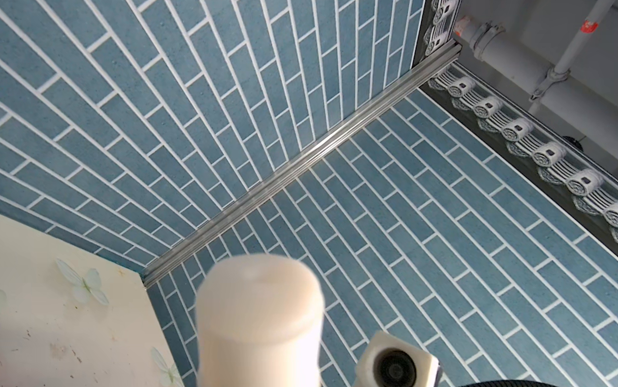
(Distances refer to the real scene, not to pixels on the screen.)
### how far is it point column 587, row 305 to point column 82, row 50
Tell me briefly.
Just about 91.1 cm.

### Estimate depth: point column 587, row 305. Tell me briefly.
67.6 cm, roughly.

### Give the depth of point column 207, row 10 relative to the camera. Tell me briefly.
Looks like 48.6 cm.

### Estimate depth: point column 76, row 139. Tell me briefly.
Somewhere near 47.0 cm.

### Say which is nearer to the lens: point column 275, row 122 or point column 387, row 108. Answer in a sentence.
I'd say point column 275, row 122.

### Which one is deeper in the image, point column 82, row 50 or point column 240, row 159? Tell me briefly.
Probably point column 240, row 159.

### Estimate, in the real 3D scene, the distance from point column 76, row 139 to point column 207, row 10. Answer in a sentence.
It's about 26.4 cm.

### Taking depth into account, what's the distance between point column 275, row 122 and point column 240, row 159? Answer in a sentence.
My estimate is 10.7 cm.

